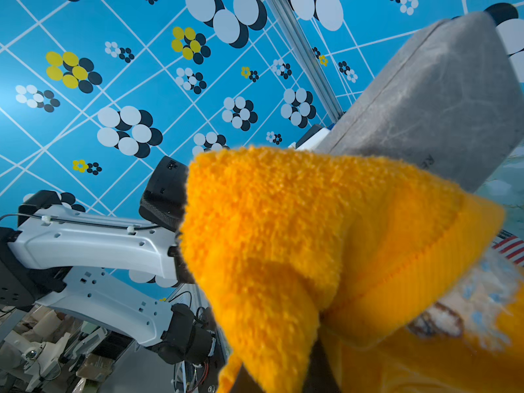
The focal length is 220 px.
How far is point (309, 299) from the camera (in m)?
0.057
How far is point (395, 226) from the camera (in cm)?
6.1
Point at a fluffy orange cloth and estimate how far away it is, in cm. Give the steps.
Position in the image: (346, 239)
Edge pixels: (190, 270), (467, 270)
Span in the image = 467 - 190 = 277 px
True span ≈ 7.5 cm
Distance from the camera = focal length * true span / span in the image = 220 * 7.5 / 277 = 6.0 cm
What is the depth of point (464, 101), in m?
0.097
